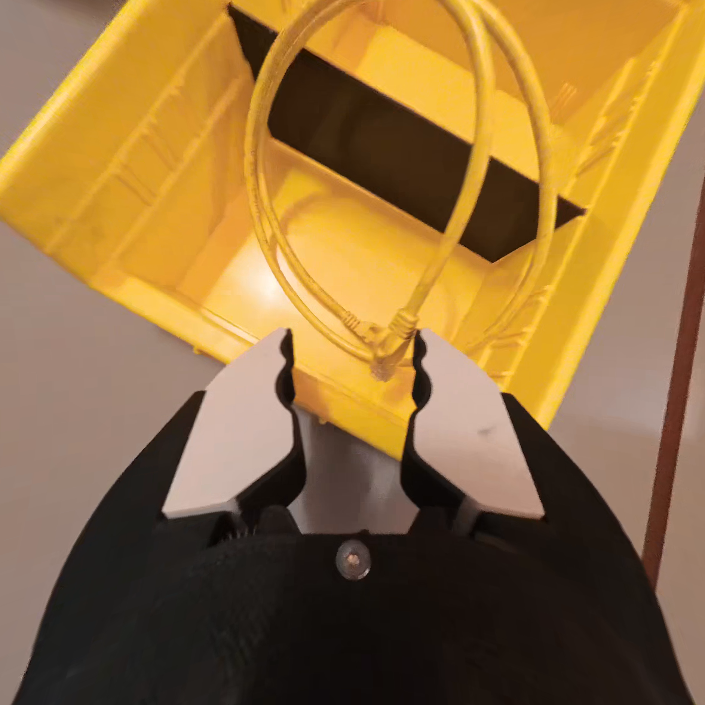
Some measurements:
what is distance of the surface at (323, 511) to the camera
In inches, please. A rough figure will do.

8 inches

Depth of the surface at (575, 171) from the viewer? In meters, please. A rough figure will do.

0.18 meters

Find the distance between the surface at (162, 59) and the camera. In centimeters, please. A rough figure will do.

13 centimeters

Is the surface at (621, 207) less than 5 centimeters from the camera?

no

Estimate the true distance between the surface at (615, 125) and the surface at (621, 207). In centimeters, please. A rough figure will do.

7 centimeters

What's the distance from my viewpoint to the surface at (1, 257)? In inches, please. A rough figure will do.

8 inches

